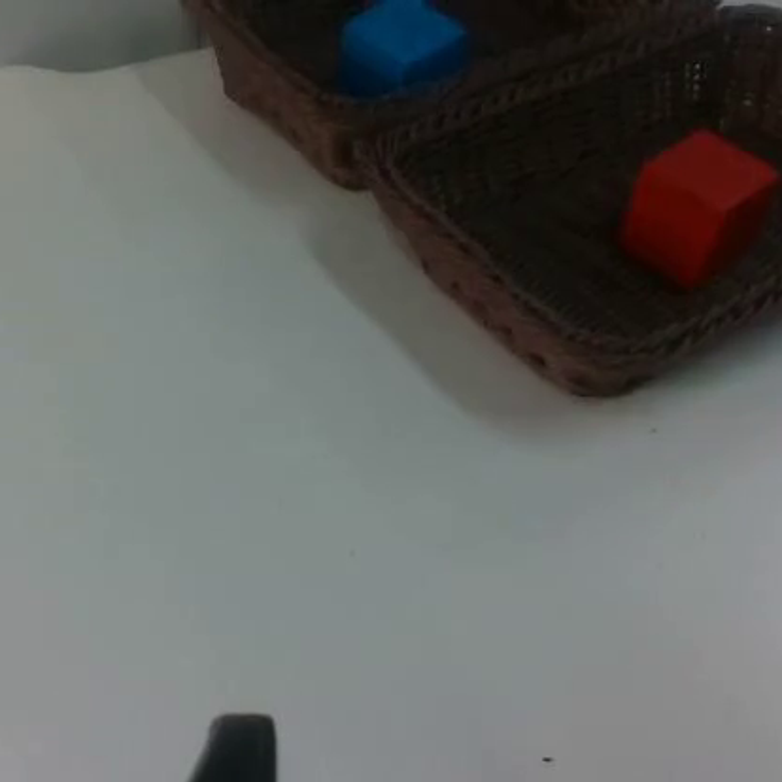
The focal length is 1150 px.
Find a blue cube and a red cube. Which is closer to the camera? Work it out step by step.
Blue cube: at (401, 46), depth ≈ 63.3 cm
Red cube: at (703, 197), depth ≈ 55.2 cm
Depths: 55.2 < 63.3
Answer: red cube
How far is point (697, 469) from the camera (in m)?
0.525
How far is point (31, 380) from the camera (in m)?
0.562
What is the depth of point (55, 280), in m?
0.611
